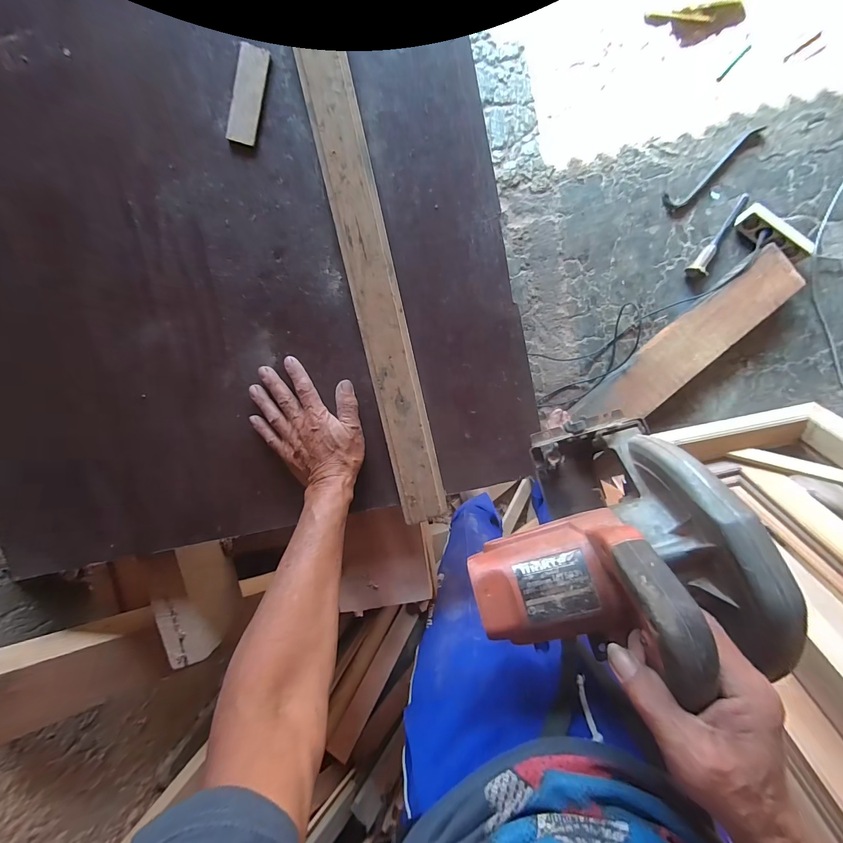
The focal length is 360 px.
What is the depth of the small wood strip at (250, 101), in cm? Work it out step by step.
Endpoints: (255, 45), (239, 145)
True size ≈ 11.7 cm
Size in pixels = √((255 − 239)² + (145 − 45)²) = 101 px
Depth = focal length × true size / size in pixels = 360 × 11.7 / 101 = 41.7 cm
